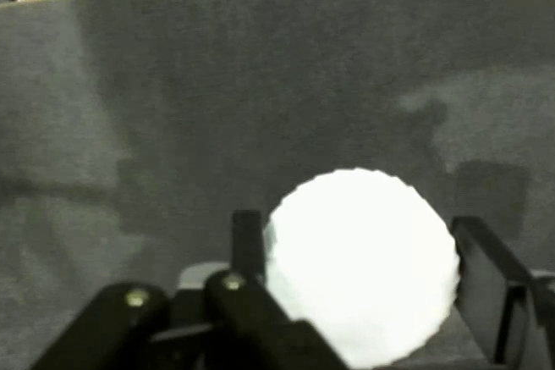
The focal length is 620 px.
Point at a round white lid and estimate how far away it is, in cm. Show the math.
Position in the image: (364, 271)
Edge pixels: (295, 188), (428, 340)
Span in the image = √((428 - 295)² + (340 - 188)²) = 202 px
Real span ≈ 5.1 cm
Depth = focal length · real span / span in the image = 620 · 5.1 / 202 = 15.7 cm
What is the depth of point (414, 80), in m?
0.205
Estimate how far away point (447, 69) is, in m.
0.204
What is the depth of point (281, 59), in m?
0.202
